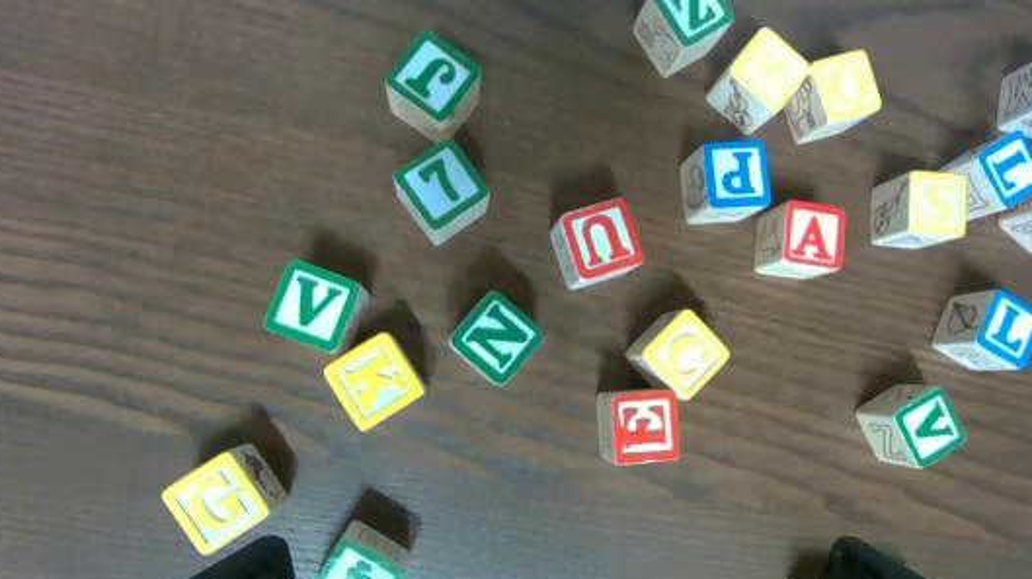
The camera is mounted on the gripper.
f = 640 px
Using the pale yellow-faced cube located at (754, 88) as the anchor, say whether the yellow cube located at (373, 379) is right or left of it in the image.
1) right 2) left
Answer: 2)
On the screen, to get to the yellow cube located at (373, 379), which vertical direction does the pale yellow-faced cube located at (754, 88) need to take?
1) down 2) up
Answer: 1)
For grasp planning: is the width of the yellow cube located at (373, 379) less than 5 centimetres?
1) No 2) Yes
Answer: 2)
